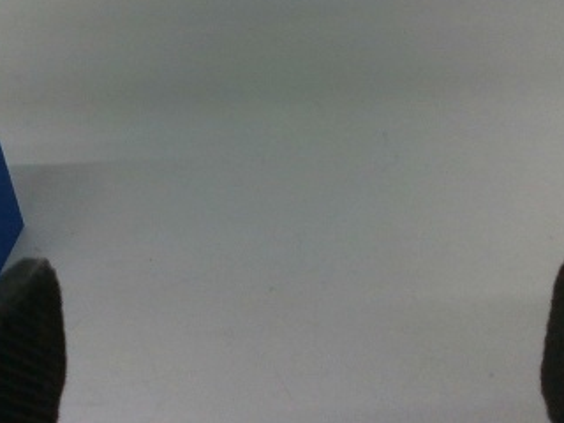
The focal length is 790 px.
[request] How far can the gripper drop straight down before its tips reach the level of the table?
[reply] approximately 15.1 cm
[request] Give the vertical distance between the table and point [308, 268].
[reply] approximately 0.0 cm
